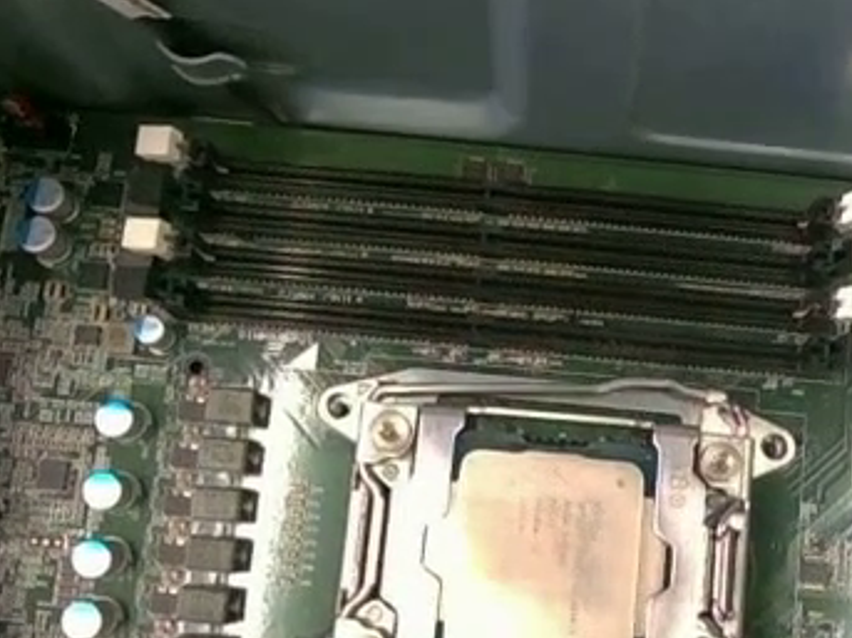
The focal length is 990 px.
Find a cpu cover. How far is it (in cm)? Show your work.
Pixel: (396, 534)
Edge pixels: (344, 545), (745, 571)
Size in the image = √((745 - 344)² + (571 - 545)²) = 402 px
Actual size ≈ 8.3 cm
Depth = focal length × actual size / size in the image = 990 × 8.3 / 402 = 20.4 cm
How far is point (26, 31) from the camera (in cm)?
19.0
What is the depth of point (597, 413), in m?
0.209
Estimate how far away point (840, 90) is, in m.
0.189
